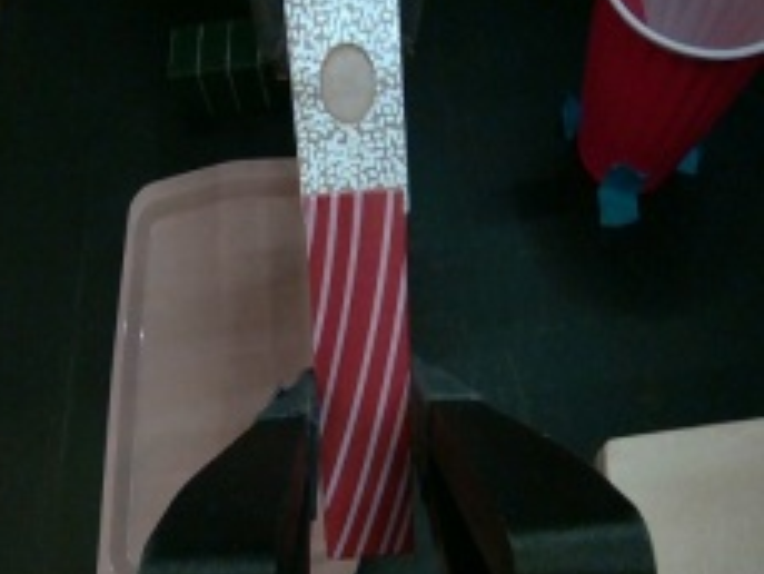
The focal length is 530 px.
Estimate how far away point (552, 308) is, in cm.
30.5
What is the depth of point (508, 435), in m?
0.098
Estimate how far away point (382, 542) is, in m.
0.128
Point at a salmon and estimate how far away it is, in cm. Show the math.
Position in the image: (355, 271)
Opposite edges: (312, 257), (405, 252)
Apparent size = sqrt((405 - 312)^2 + (257 - 252)^2) = 93 px
Real size: about 2.1 cm
Depth = focal length * real size / apparent size = 530 * 2.1 / 93 = 12.0 cm
